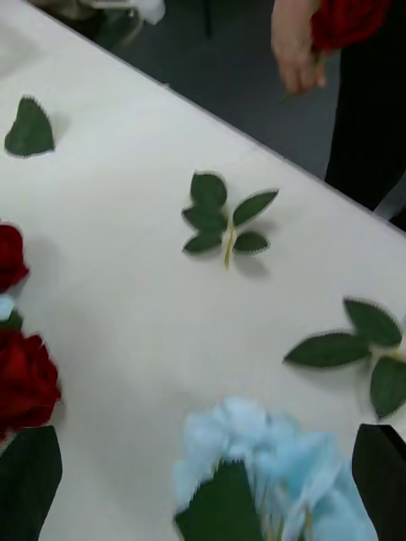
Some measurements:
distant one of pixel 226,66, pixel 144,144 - pixel 226,66
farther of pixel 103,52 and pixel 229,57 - pixel 229,57
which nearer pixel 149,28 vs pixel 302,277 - pixel 302,277
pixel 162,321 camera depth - 34.2cm
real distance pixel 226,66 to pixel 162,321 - 179.8cm
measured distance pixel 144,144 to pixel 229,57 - 163.6cm
